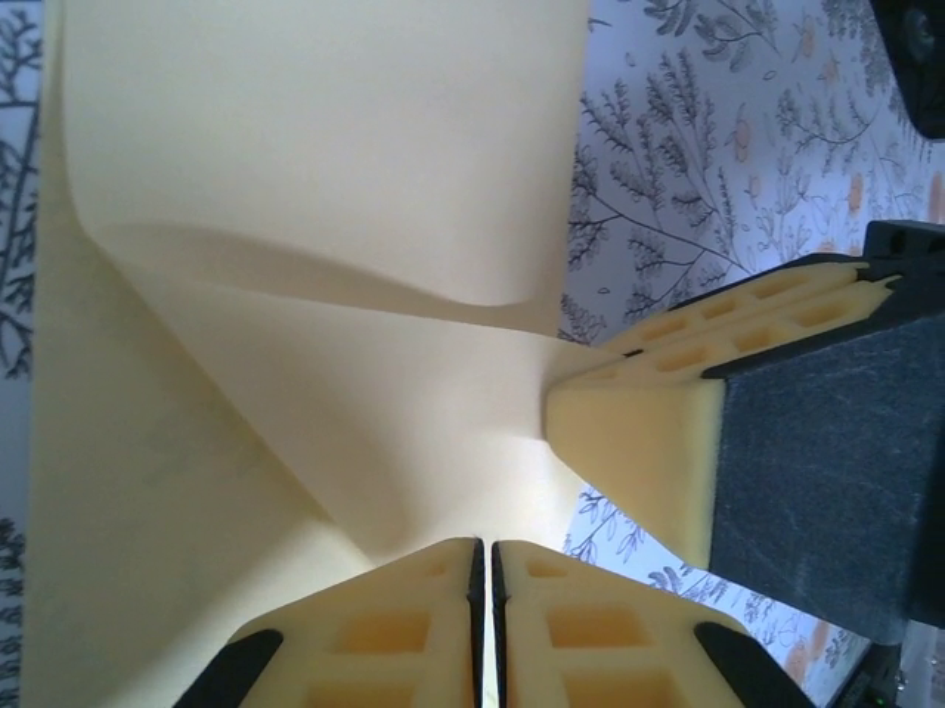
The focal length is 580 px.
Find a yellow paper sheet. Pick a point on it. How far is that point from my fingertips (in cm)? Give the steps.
Where the fingertips would meet: pixel (488, 565), depth ~ 9.4 cm
Yellow paper sheet: pixel (174, 530), depth ~ 8.7 cm
Forward = object depth - fingertip depth = 8.7 - 9.4 = -0.7 cm
Right of the fingertips ~ -4.8 cm
Down from the fingertips ~ -0.8 cm
Straight-line distance = sqrt(forward**2 + right**2 + down**2) = sqrt((-0.7)**2 + (-4.8)**2 + (-0.8)**2) = 4.9 cm
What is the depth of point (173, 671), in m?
0.089
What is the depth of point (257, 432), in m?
0.094
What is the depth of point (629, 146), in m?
0.153
